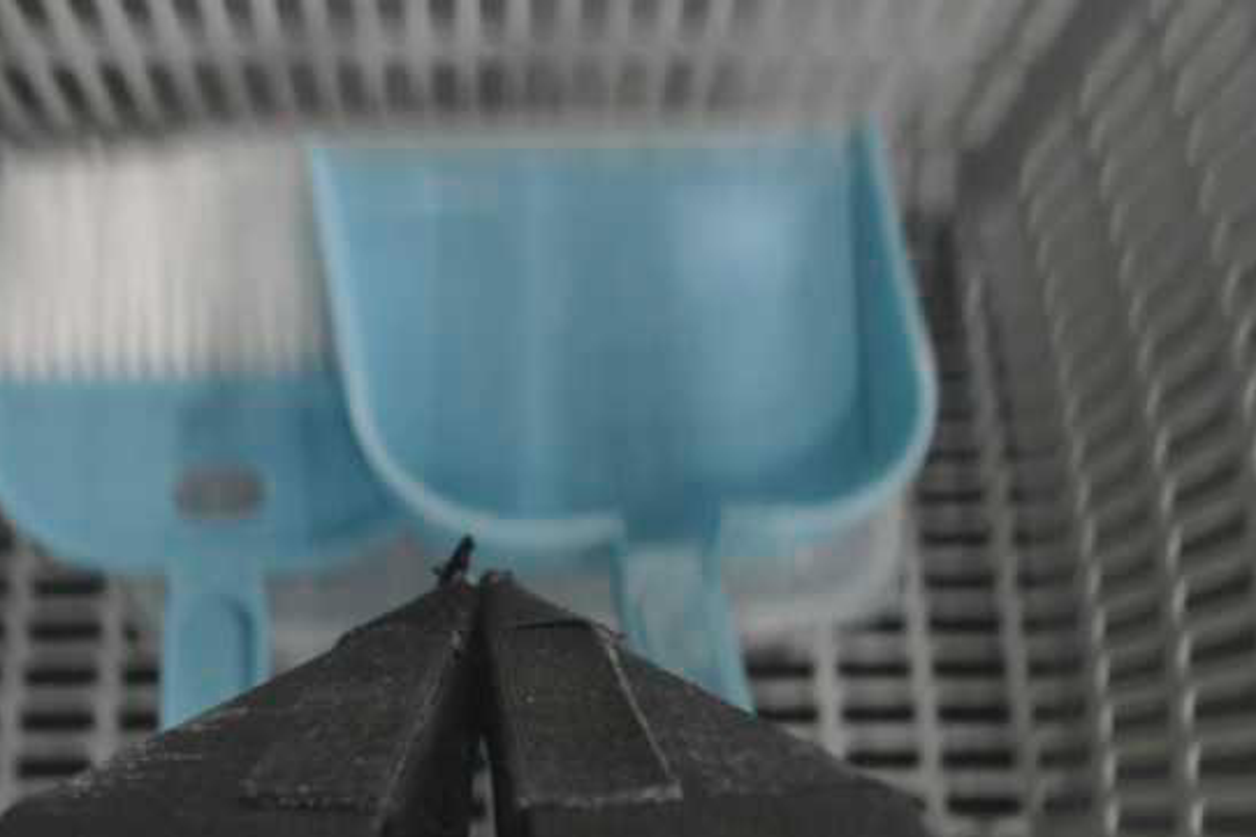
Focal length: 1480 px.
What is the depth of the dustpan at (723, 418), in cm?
36.9
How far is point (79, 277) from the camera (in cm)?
40.9
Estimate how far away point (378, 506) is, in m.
0.379
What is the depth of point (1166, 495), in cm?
40.8
